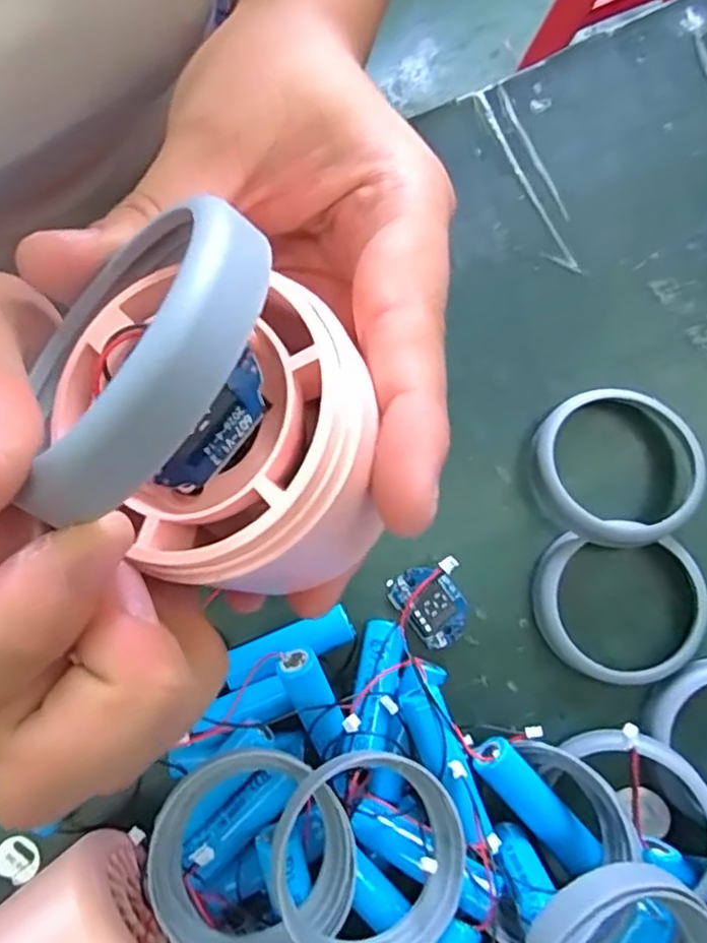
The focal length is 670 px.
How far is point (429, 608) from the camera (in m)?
0.244
